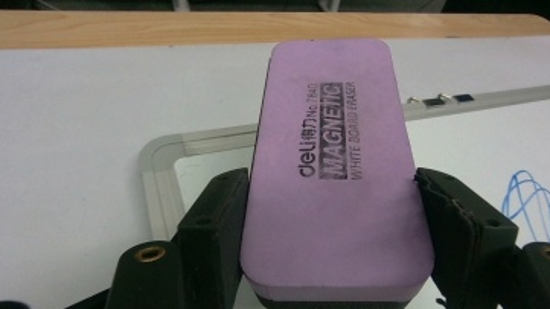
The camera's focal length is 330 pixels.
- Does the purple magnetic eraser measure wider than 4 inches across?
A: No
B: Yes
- A
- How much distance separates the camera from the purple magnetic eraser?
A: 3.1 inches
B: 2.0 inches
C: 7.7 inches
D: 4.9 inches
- A
